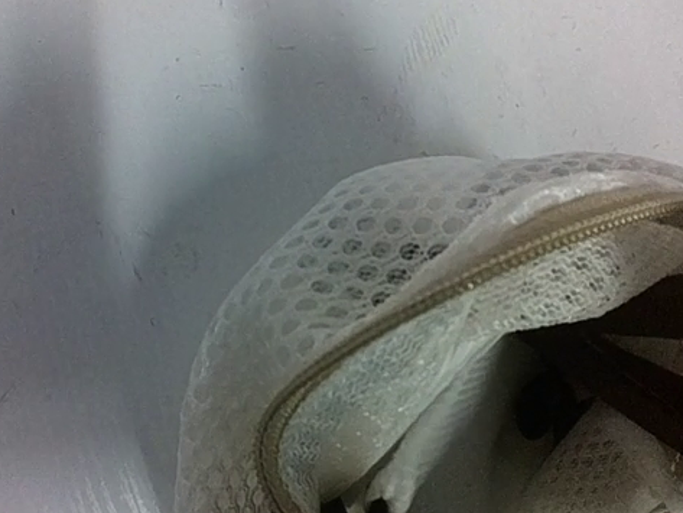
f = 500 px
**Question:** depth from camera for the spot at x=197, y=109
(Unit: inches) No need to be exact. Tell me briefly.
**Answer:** Looking through the camera, the spot at x=197, y=109 is about 6 in away.

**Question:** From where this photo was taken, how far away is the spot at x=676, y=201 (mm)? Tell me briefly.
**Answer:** The spot at x=676, y=201 lies at roughly 69 mm from the camera.

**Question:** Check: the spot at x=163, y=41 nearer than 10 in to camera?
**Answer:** yes

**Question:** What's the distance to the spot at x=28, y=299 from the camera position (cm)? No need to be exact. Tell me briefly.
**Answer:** The range from the camera to the spot at x=28, y=299 is 13 cm.

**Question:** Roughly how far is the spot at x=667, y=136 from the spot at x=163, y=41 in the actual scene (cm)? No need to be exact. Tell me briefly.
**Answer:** The distance from the spot at x=667, y=136 to the spot at x=163, y=41 is 27 cm.

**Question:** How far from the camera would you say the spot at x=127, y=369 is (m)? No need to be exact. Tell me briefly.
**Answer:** The camera sees the spot at x=127, y=369 at a depth of 0.14 m.

